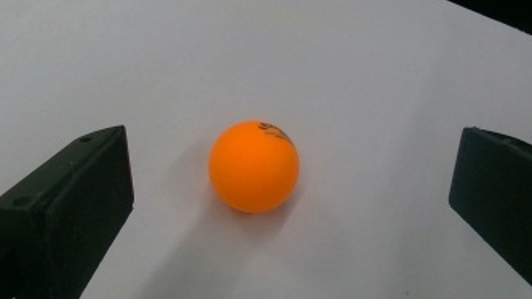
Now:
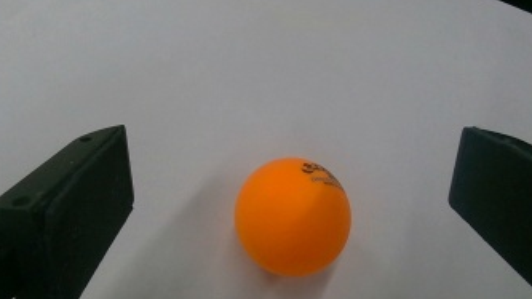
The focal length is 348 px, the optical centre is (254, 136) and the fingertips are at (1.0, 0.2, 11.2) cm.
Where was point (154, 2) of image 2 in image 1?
[145, 3]
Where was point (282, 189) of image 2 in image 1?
[243, 142]
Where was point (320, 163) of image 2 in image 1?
[275, 125]
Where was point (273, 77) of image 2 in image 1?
[247, 67]
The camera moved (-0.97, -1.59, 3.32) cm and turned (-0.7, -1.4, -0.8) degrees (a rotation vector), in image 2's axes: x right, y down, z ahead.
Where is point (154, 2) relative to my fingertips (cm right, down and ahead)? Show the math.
Match in image 1: (145, 3)
Lens distortion: small
Without the rotation = (145, 3) rotated by (0.7, 1.4, 0.8) degrees = (156, -2)
Disparity in y = -2 - 2 = -4 px, too small to triangulate
Estimated depth ~ 20.9 cm
Right of the camera = (x - centre x) * depth / focal length = (154 - 254) * 20.9 / 348 = -6.0 cm
Down from the camera = (y - centre y) * depth / focal length = (2 - 136) * 20.9 / 348 = -8.0 cm
From the fingertips = (right, down, depth) - fingertips = (-6.0, -8.0, 20.9) - (1.0, 0.2, 11.2) = (-7.0, -8.2, 9.7) cm
Between the fingers? no
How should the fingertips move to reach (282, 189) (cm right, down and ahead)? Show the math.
Match in image 1: (243, 142)
Lens distortion: small
Without the rotation = (243, 142) rotated by (0.7, 1.4, 0.8) degrees = (251, 138)
Disparity in y = 138 - 189 = -51 px
Pixels from centre = 138 - 136 = 2 px
Depth = (focal length * move down - pixels from centre * move ahead) / disparity = (348 * (-1.59) - 2 * 3.32) / (-51) = (-553.32 - 6.64) / (-51) = -559.96 / (-51) = 11.0 cm
Right of the camera = (x - centre x) * depth / focal length = (282 - 254) * 11.0 / 348 = 0.9 cm
Down from the camera = (y - centre y) * depth / focal length = (189 - 136) * 11.0 / 348 = 1.7 cm
From the fingertips = (right, down, depth) - fingertips = (0.9, 1.7, 11.0) - (1.0, 0.2, 11.2) = (-0.1, 1.5, -0.2) cm
Between the fingers? maybe
